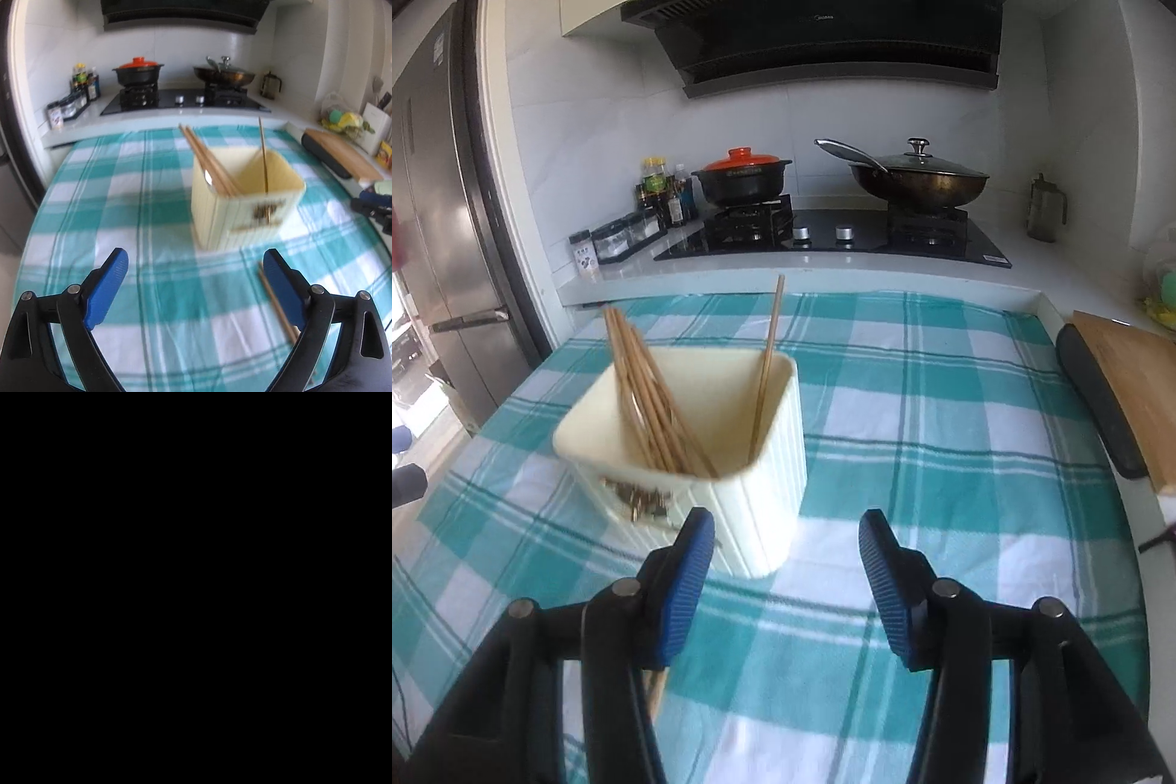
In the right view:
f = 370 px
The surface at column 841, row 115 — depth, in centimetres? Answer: 85.5 centimetres.
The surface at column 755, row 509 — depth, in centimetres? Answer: 21.0 centimetres.
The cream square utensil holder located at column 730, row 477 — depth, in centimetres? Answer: 18.8 centimetres.
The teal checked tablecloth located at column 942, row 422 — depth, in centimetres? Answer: 36.8 centimetres.
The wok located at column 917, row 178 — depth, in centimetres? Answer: 60.3 centimetres.
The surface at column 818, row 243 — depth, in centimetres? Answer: 70.4 centimetres.
